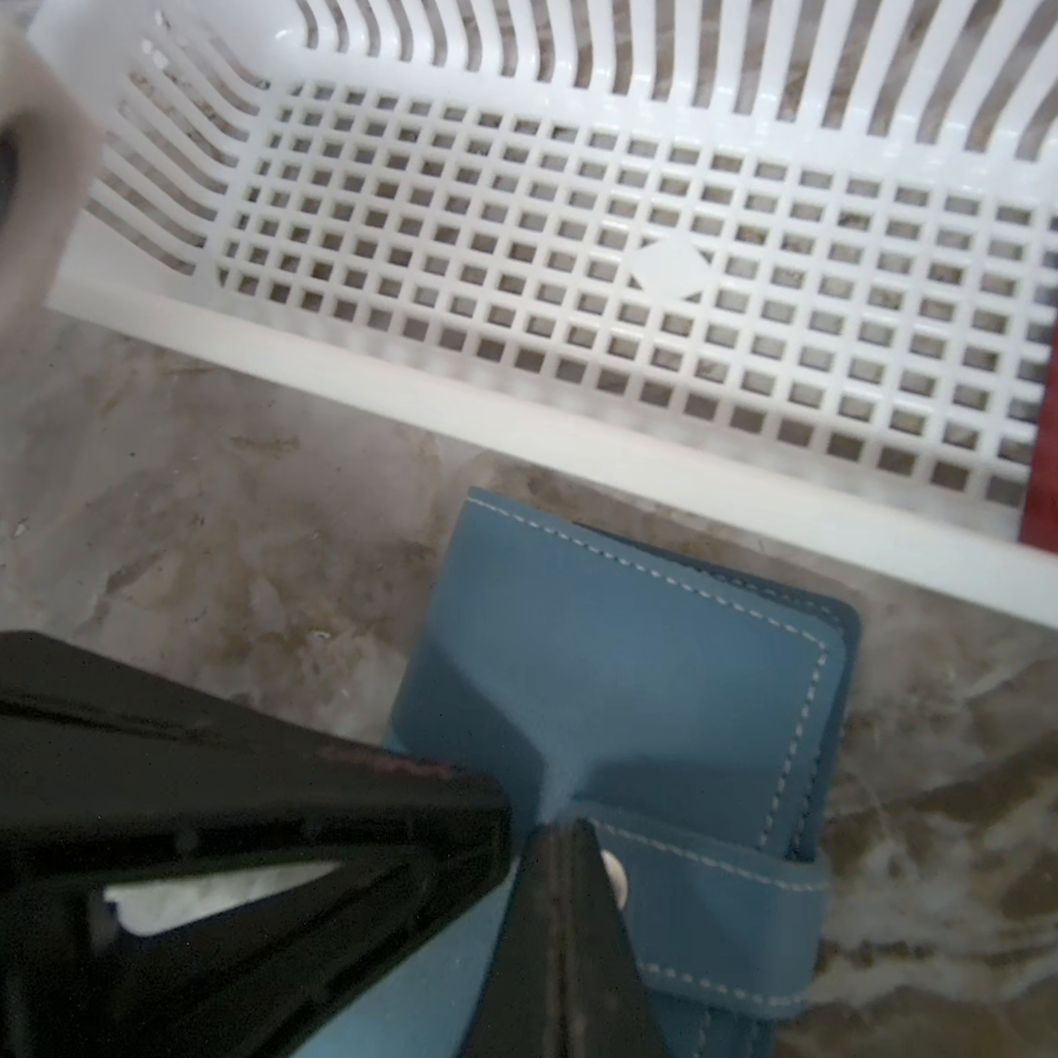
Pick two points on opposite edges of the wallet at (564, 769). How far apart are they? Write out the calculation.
Actual span ≈ 7.8 cm
Endpoints: (392, 716), (817, 847)
Span in pixels = sqrt((817 - 392)^2 + (847 - 716)^2) = 445 px
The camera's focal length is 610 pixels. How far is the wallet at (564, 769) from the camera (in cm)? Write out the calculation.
Depth = focal length * actual span / span in pixels = 610 * 7.8 / 445 = 10.7 cm
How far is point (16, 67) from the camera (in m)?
0.054
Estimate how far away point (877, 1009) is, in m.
0.105
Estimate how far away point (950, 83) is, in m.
0.123
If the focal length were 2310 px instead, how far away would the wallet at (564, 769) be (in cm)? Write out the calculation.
Depth = focal length * actual span / span in pixels = 2310 * 7.8 / 445 = 40.5 cm
